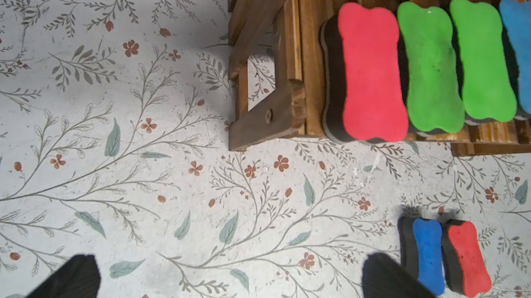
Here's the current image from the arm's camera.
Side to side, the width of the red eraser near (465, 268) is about 1.6 inches.
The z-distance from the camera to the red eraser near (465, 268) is 11.8 inches.
